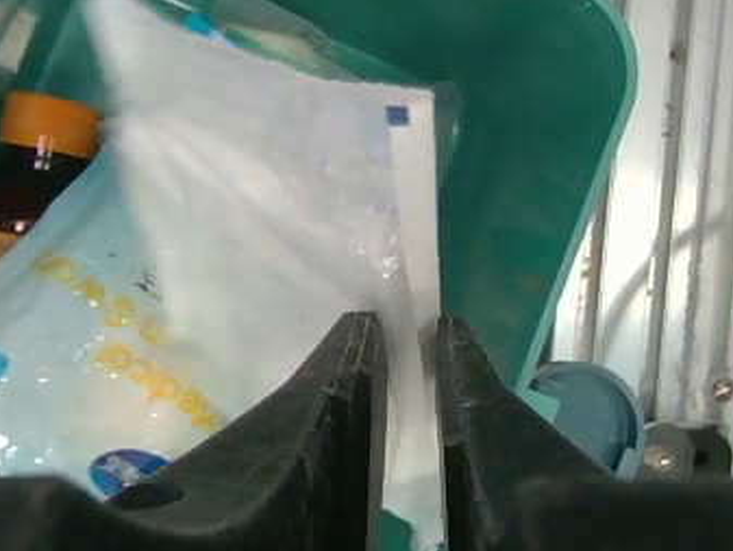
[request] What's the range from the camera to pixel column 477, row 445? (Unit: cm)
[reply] Around 8.9 centimetres.
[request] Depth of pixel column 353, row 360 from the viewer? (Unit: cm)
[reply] It's about 12.2 centimetres away.
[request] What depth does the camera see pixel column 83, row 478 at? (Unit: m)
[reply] Maybe 0.228 metres.
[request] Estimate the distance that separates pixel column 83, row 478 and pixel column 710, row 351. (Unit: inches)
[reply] That's roughly 9.5 inches.
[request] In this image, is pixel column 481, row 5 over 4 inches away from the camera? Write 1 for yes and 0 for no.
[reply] 1
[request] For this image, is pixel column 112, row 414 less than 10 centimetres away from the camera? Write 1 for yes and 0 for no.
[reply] 0
